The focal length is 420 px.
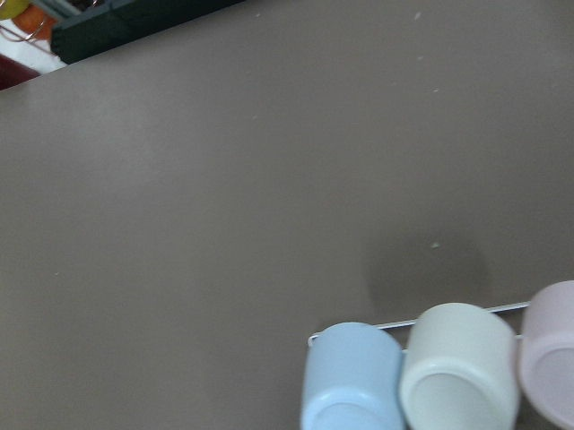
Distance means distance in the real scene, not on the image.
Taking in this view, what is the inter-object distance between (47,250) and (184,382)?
22.3 cm

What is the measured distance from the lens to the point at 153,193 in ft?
1.51

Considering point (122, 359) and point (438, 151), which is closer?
point (438, 151)

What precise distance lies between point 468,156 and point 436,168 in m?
0.03

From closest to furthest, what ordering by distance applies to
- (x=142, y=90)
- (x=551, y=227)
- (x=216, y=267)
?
1. (x=551, y=227)
2. (x=216, y=267)
3. (x=142, y=90)

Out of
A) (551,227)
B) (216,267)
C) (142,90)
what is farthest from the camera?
(142,90)

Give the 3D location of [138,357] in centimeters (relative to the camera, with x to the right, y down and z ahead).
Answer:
(-15.9, 15.0, 44.6)

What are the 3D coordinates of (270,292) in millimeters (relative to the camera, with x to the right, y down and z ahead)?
(-17, 75, 419)

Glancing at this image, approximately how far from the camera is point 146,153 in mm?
465

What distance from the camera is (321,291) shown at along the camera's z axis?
16.03 inches

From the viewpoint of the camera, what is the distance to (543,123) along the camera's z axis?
37.5 centimetres

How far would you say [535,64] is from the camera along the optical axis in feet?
1.25

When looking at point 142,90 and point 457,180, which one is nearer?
point 457,180

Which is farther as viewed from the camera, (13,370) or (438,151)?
(13,370)

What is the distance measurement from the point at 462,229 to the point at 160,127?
13.08 inches

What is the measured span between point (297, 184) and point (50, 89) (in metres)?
0.33

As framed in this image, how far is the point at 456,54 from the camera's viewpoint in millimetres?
397

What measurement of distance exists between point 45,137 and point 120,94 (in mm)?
110

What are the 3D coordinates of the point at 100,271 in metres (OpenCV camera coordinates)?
(-0.209, 0.061, 0.466)

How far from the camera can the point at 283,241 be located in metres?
0.42

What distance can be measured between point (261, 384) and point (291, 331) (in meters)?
0.06

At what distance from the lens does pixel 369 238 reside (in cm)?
40.1

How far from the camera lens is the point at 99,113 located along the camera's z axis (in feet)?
1.59
